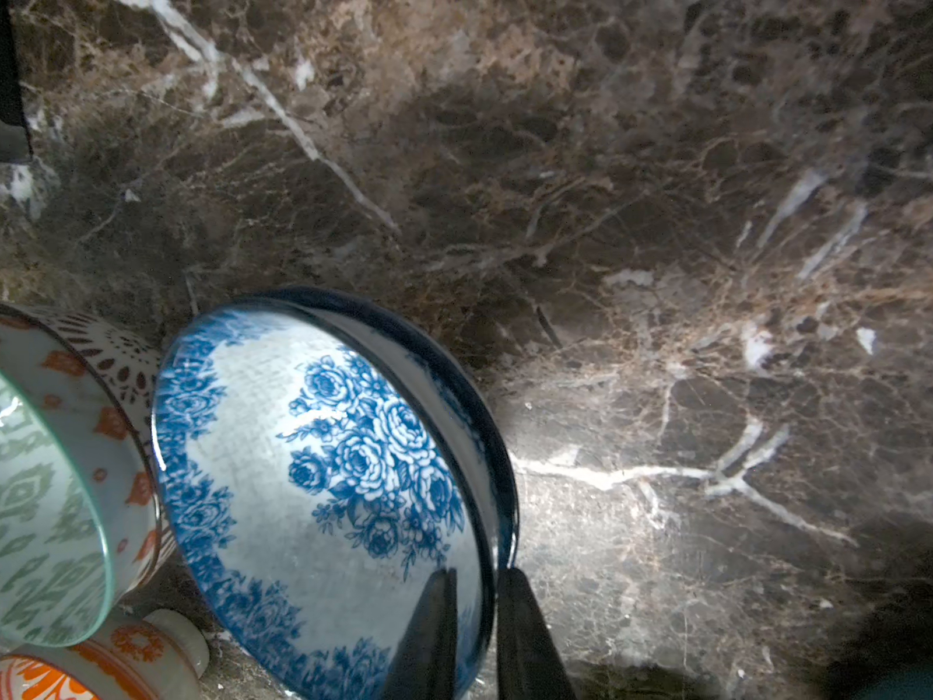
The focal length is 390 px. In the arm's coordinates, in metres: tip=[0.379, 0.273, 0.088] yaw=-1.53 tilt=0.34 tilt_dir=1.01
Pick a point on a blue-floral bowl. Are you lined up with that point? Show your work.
Blue-floral bowl: at (319, 499)
Going straight down, the gripper lands at: (522, 443)
Error right in the image: about -0.074 m
Error up in the image: about -0.016 m
Image right, in the arm's axes = (cos(yaw), sin(yaw)) = (cos(-1.53), sin(-1.53)) = (0.041, -0.999)
Image up, in the arm's axes = (-sin(yaw), cos(yaw)) = (0.999, 0.041)
Move = error right * image right + error up * image up = -0.074 * (0.041, -0.999) + (-0.016) * (0.999, 0.041) = (-0.019, 0.073) m
New position = tip + move = (0.379, 0.273) + (-0.019, 0.073) = (0.360, 0.346) m
Distance to move = sqrt((-0.019)^2 + 0.073^2) = 0.075 m
Lined up (within 0.02 m)? 0.075 >= 0.02, so no
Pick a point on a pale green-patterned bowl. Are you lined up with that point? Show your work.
Pale green-patterned bowl: at (35, 504)
Going straight down, the gripper lands at: (522, 443)
Error right in the image: about -0.203 m
Error up in the image: about -0.030 m
Image right, in the arm's axes = (cos(yaw), sin(yaw)) = (cos(-1.53), sin(-1.53)) = (0.041, -0.999)
Image up, in the arm's axes = (-sin(yaw), cos(yaw)) = (0.999, 0.041)
Move = error right * image right + error up * image up = -0.203 * (0.041, -0.999) + (-0.030) * (0.999, 0.041) = (-0.038, 0.202) m
New position = tip + move = (0.379, 0.273) + (-0.038, 0.202) = (0.341, 0.475) m
Distance to move = sqrt((-0.038)^2 + 0.202^2) = 0.206 m
Lined up (within 0.02 m)? 0.206 >= 0.02, so no
